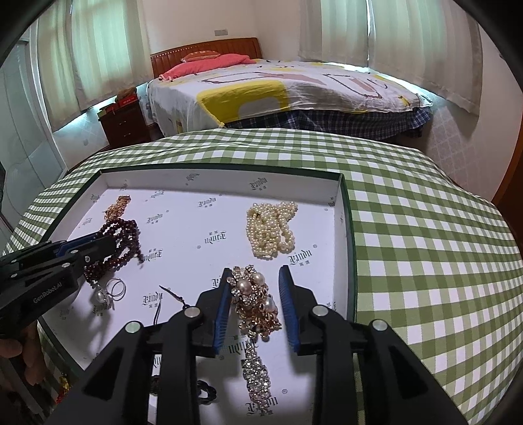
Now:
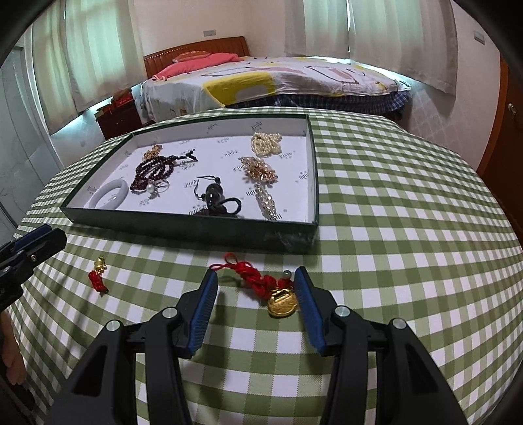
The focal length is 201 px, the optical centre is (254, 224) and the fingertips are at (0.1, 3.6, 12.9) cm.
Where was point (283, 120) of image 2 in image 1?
[301, 179]
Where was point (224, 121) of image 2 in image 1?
[209, 171]
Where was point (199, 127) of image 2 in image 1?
[175, 175]
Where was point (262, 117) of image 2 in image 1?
[267, 171]
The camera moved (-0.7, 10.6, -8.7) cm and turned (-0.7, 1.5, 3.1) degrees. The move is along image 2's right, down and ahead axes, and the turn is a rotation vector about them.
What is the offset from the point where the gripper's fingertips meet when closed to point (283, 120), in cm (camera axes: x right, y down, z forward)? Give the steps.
Match in image 1: (301, 179)
Lens distortion: too large to triangulate
Depth: about 26.2 cm
Right of the camera: about 4.2 cm
Down from the camera: about -15.2 cm
Offset = (right, down, depth) - fingertips = (4.2, -15.2, 26.2) - (0.1, 3.6, 12.9) = (4.1, -18.8, 13.3) cm
Is that point where the fingertips would close? no
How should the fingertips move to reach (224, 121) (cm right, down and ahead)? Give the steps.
Match in image 1: (209, 171)
Lens distortion: too large to triangulate
Depth: about 27.9 cm
Right of the camera: about -4.7 cm
Down from the camera: about -16.0 cm
Offset = (right, down, depth) - fingertips = (-4.7, -16.0, 27.9) - (0.1, 3.6, 12.9) = (-4.8, -19.6, 15.0) cm
Is that point where the fingertips would close? no
